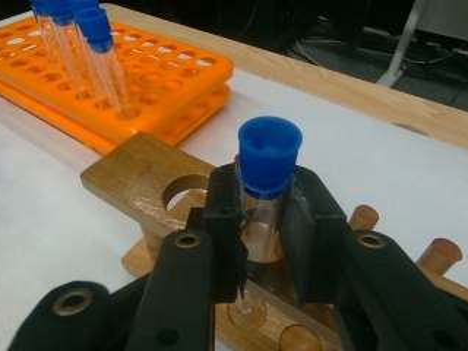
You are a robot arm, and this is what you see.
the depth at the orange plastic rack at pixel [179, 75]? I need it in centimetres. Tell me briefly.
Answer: The distance between the lens and the orange plastic rack at pixel [179, 75] is 25.5 centimetres.
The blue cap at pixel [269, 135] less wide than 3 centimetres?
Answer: yes
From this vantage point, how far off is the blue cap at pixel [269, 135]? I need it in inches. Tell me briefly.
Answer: The blue cap at pixel [269, 135] lies at roughly 2.8 inches from the camera.
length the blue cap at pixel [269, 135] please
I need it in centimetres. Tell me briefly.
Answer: The length of the blue cap at pixel [269, 135] is about 1.9 centimetres.
